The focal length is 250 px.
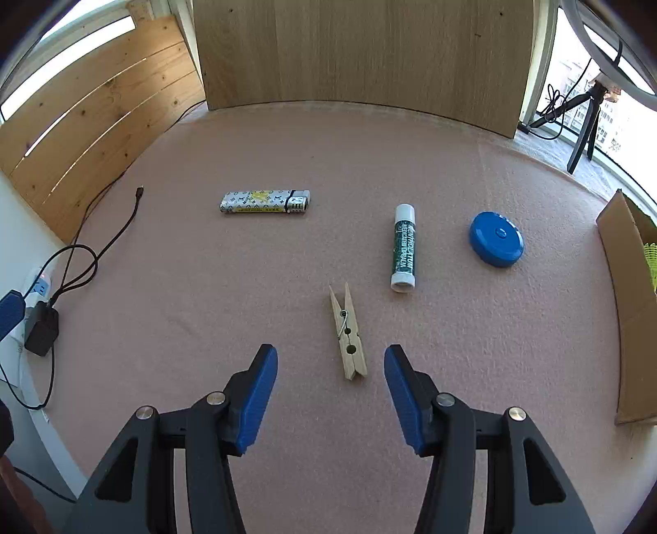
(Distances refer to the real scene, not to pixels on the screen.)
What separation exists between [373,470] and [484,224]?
19.2 cm

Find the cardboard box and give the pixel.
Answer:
[628,312]

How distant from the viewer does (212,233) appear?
0.679ft

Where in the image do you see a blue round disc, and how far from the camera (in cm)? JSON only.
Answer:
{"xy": [497, 238], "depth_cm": 16.5}

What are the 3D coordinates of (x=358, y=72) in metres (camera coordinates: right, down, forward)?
(0.042, -0.314, 0.275)

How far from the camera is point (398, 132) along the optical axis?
264 millimetres

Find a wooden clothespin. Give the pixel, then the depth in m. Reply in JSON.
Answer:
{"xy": [348, 333], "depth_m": 0.152}

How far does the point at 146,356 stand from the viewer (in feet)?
0.51

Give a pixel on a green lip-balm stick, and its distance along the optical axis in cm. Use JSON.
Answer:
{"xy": [403, 248], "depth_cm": 16.5}

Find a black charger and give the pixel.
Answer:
(41, 329)

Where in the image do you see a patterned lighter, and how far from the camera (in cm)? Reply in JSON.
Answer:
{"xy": [265, 201], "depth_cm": 20.4}

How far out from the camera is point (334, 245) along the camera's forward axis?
0.19 m

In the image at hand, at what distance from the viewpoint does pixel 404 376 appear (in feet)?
0.29

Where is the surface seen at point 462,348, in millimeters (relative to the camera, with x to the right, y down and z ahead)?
(85, 41, 144)

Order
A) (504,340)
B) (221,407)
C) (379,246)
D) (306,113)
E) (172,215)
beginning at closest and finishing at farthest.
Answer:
(221,407)
(504,340)
(379,246)
(172,215)
(306,113)

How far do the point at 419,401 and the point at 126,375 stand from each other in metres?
0.22

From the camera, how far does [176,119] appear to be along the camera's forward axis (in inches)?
14.98

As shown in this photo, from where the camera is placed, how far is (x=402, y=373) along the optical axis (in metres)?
0.09

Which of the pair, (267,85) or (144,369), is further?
(267,85)

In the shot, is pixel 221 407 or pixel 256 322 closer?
pixel 221 407

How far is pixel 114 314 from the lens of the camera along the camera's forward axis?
177 mm

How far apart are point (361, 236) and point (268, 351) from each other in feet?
0.38

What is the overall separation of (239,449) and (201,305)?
137mm
